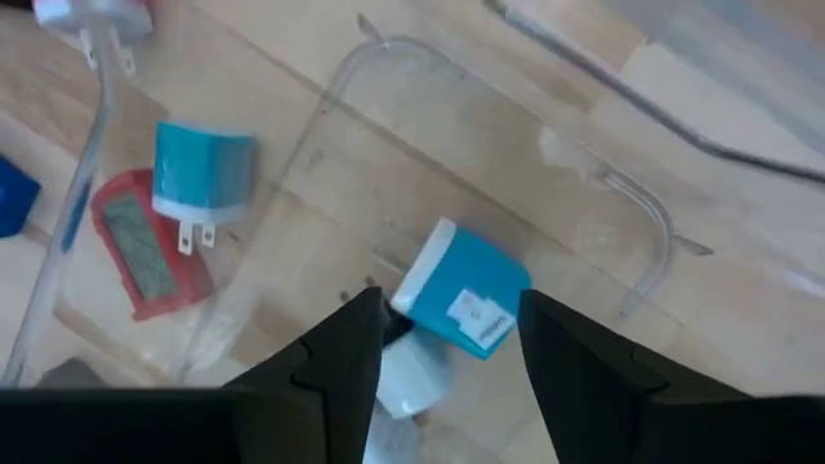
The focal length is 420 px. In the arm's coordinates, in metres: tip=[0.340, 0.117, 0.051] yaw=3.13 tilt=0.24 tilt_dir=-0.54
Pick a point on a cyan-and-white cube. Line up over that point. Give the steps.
Cyan-and-white cube: at (460, 299)
Spot straight below the gripper: (463, 273)
Error right in the image ≈ -0.001 m
Error up in the image ≈ -0.008 m
Image right, in the arm's axes = (cos(yaw), sin(yaw)) = (cos(3.13), sin(3.13)) = (-1.000, 0.012)
Image up, in the arm's axes = (-sin(yaw), cos(yaw)) = (-0.012, -1.000)
Move = error right × image right + error up × image up = -0.001 × (-1.000, 0.012) + (-0.008) × (-0.012, -1.000) = (0.001, 0.008) m
Target = tip + move = (0.340, 0.117) + (0.001, 0.008) = (0.341, 0.125) m
Length of the move = √(0.001² + 0.008²) = 0.008 m
Lined up to begin with (within 0.02 m)? 0.008 < 0.02, so yes
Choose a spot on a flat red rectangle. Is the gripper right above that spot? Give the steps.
Flat red rectangle: at (139, 251)
Spot straight below the gripper: (463, 273)
Error right in the image ≈ -0.142 m
Error up in the image ≈ -0.007 m (as if seen from straight overhead; perspective puts the point's pixel above the landing spot)
Image right, in the arm's axes = (cos(yaw), sin(yaw)) = (cos(3.13), sin(3.13)) = (-1.000, 0.012)
Image up, in the arm's axes = (-sin(yaw), cos(yaw)) = (-0.012, -1.000)
Move = error right × image right + error up × image up = -0.142 × (-1.000, 0.012) + (-0.007) × (-0.012, -1.000) = (0.142, 0.005) m
Target = tip + move = (0.340, 0.117) + (0.142, 0.005) = (0.482, 0.122) m
Length of the move = √(0.142² + 0.005²) = 0.142 m
Lined up (within 0.02 m)? 0.142 ≥ 0.02, so no
